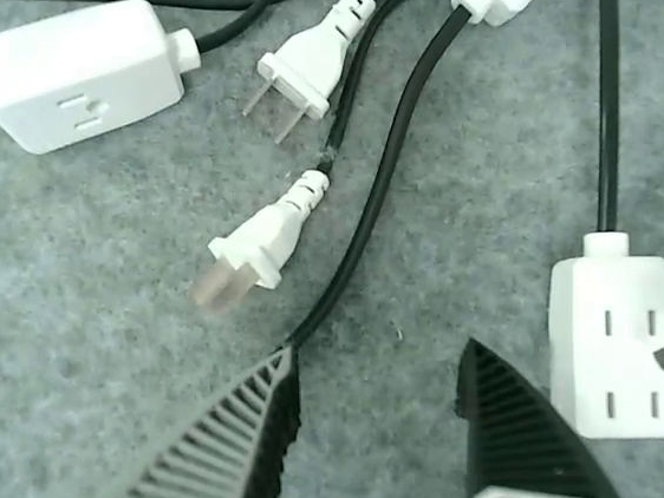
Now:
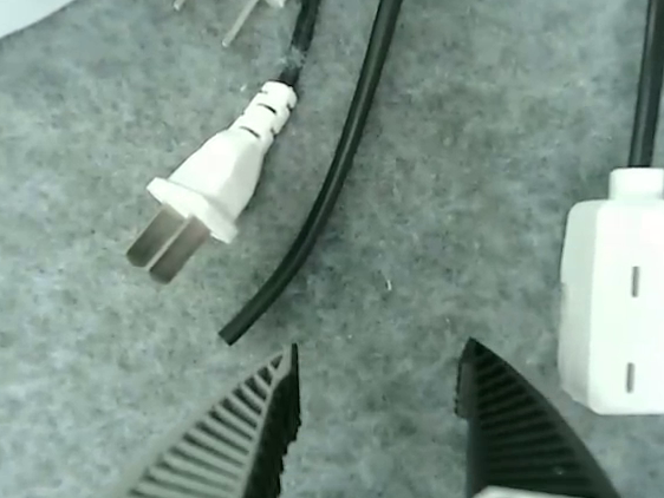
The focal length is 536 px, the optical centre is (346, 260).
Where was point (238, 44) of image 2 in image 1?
[285, 143]
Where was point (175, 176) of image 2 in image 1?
[231, 236]
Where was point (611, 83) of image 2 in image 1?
[572, 181]
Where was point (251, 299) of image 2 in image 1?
[283, 341]
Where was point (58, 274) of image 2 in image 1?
[124, 315]
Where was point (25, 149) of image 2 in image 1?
[112, 214]
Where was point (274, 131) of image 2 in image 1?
[311, 206]
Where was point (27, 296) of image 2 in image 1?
[95, 333]
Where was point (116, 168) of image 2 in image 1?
[182, 231]
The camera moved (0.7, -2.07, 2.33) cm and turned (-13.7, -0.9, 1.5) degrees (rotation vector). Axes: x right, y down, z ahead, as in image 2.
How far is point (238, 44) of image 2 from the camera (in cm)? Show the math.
In image 1: (285, 143)
Lens distortion: small
Corrected for the turn = (285, 143) rotated by (13.7, 0.9, -1.5) degrees = (284, 1)
Shift in x = 284 − 238 = 46 px
Pixels from centre = 284 − 346 = -62 px
Depth = (focal length × move right − pixels from centre × move ahead) / shift = (536 × 0.7 − (-62) × 2.33) / 46 = (375.2 − (-144.46)) / 46 = 519.66 / 46 = 11.3 cm
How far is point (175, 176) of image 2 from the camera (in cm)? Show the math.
In image 1: (231, 236)
Lens distortion: small
Corrected for the turn = (231, 236) rotated by (13.7, 0.9, -1.5) degrees = (233, 107)
Shift in y = 107 − 176 = -69 px
Pixels from centre = 107 − 260 = -153 px
Depth = (focal length × move down − pixels from centre × move ahead) / shift = (536 × (-2.07) − (-153) × 2.33) / (-69) = (-1109.52 − (-356.49)) / (-69) = -753.03 / (-69) = 10.9 cm
